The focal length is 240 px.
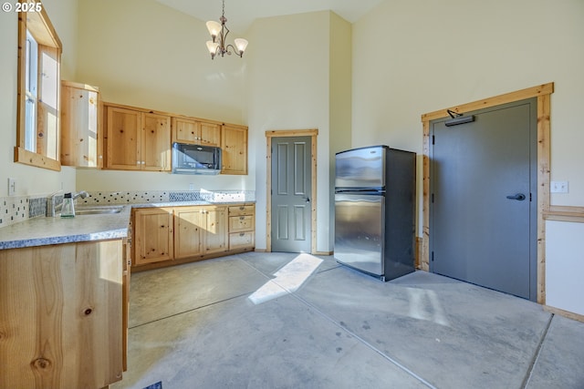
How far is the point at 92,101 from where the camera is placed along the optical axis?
8.97ft

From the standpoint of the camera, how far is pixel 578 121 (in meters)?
2.18

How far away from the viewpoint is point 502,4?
103 inches

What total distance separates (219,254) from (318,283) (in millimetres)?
1853

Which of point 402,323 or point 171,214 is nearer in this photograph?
point 402,323

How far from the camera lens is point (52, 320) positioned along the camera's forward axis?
3.96 ft

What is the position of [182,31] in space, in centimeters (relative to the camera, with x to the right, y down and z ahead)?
(-189, -281, 417)

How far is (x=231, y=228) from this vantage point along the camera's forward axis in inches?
159

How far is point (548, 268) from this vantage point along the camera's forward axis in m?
2.30

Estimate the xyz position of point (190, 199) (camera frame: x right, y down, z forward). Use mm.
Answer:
(-1748, 94, 4164)

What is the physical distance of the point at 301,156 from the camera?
416cm

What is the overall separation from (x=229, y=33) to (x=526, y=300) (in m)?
5.95

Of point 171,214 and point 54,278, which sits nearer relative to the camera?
point 54,278

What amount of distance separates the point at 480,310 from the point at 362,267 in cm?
124

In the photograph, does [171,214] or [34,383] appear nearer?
[34,383]

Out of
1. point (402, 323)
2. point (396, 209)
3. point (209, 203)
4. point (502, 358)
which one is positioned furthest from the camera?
point (209, 203)

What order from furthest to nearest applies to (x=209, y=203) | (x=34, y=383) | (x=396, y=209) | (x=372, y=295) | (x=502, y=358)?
(x=209, y=203) → (x=396, y=209) → (x=372, y=295) → (x=502, y=358) → (x=34, y=383)

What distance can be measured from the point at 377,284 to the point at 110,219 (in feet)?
9.06

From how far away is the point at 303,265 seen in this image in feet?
11.7

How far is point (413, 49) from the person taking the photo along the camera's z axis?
3465 mm

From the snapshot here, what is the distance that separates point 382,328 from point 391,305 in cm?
46

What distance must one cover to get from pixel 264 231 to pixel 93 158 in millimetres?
2578

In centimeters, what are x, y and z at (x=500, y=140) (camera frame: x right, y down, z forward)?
(231, -60, 268)
